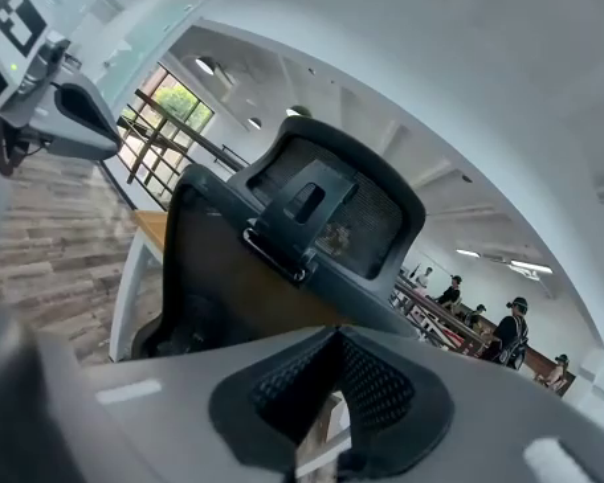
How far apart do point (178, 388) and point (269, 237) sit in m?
0.178

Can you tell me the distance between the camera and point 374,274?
0.318 m

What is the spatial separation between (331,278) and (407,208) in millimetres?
156

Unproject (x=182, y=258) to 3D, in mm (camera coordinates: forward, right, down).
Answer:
(415, -260, 39)

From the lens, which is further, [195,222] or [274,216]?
[195,222]

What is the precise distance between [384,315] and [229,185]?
30.9 cm

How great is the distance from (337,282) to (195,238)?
274mm

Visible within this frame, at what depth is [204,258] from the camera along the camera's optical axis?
0.377 meters

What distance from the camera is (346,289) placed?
0.269 m

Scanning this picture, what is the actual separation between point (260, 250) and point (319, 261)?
0.264 feet

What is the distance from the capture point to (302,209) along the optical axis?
232mm

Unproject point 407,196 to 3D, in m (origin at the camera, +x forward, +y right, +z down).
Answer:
(0.265, 0.155, -0.067)

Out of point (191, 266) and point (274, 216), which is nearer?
point (274, 216)

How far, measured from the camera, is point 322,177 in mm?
230

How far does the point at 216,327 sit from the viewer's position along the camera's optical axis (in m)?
0.446

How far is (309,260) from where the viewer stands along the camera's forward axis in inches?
9.62

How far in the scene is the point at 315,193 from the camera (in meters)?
0.231

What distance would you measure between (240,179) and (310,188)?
18.1cm

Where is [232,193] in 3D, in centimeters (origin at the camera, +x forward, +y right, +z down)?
(30.2, -10.8, -7.2)

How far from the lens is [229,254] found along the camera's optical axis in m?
0.337
